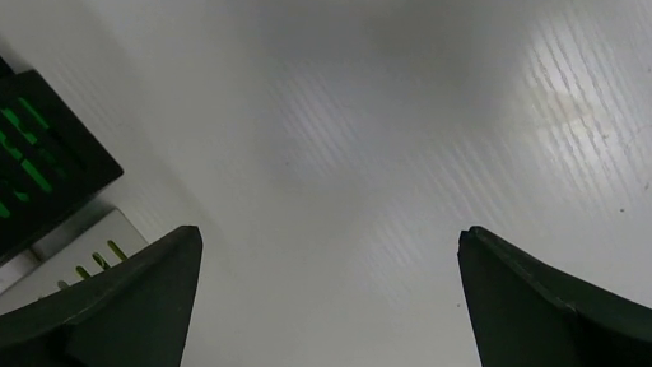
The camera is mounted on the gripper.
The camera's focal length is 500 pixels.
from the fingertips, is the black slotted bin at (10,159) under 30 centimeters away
Yes
